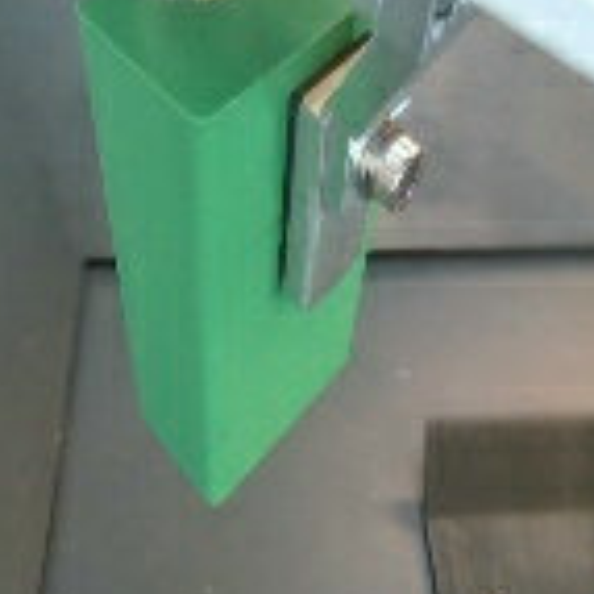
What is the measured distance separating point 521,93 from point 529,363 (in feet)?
0.44

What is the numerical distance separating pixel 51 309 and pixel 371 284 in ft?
0.68

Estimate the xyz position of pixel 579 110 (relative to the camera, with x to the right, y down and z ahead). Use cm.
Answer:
(18.4, -9.1, 45.3)

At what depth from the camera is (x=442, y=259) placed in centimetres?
46.1

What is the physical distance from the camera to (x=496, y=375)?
0.41 metres

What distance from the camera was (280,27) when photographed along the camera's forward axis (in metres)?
0.13

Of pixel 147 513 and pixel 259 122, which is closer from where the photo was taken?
pixel 259 122

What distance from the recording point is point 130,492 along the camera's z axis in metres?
0.36

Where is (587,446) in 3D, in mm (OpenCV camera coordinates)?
(154, 60, 358)

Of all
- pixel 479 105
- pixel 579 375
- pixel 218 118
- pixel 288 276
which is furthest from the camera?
pixel 479 105

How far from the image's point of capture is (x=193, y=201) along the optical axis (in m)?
0.13

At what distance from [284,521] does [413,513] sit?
7.2 cm

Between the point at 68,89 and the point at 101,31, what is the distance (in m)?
0.32

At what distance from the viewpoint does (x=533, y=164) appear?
17.88 inches

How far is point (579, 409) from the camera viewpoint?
0.41 metres

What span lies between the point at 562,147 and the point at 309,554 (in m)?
0.27

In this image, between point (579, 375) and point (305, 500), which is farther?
point (579, 375)

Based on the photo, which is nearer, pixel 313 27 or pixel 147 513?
pixel 313 27

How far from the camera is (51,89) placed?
422mm

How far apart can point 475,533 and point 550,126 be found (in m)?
0.22

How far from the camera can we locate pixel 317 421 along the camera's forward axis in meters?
0.39

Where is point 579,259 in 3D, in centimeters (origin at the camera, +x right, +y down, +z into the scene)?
(19.3, -1.8, 46.9)

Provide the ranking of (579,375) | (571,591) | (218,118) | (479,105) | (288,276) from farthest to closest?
(479,105)
(579,375)
(571,591)
(288,276)
(218,118)
